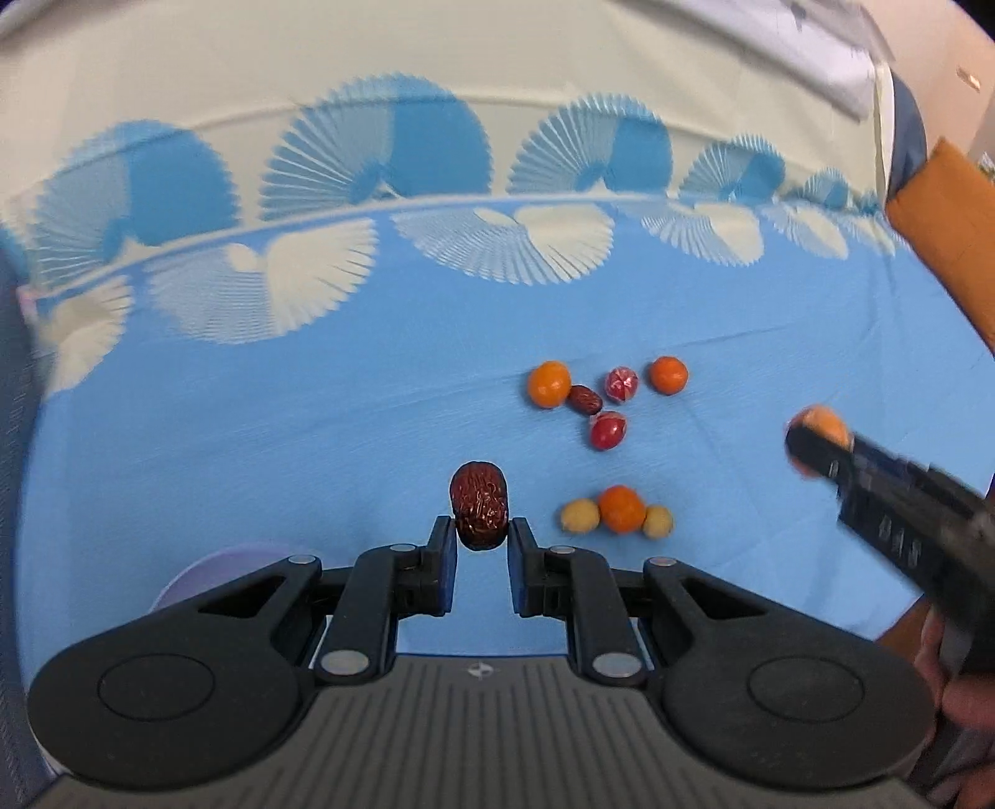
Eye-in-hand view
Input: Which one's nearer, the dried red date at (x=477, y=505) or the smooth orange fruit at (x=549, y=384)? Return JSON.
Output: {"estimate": "dried red date"}
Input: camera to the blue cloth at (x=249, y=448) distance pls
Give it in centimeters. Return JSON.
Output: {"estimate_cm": 35}
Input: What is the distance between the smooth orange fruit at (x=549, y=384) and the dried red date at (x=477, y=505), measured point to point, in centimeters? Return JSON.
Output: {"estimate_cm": 24}
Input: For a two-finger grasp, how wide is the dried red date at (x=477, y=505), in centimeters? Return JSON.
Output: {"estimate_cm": 2}
